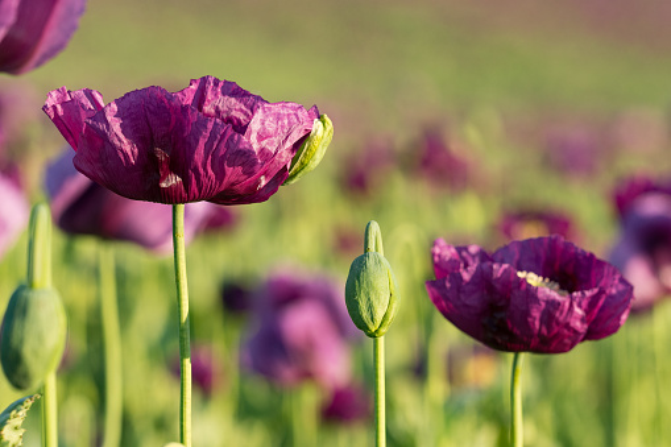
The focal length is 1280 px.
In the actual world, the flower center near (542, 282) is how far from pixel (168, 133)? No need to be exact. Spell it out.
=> nineteen centimetres
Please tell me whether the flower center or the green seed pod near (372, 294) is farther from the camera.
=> the flower center
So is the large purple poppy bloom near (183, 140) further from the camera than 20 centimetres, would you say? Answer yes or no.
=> yes
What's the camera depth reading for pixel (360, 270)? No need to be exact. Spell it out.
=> forty-four centimetres
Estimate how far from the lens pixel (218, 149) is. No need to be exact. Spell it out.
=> forty-two centimetres
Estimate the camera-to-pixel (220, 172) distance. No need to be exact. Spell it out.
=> forty-three centimetres
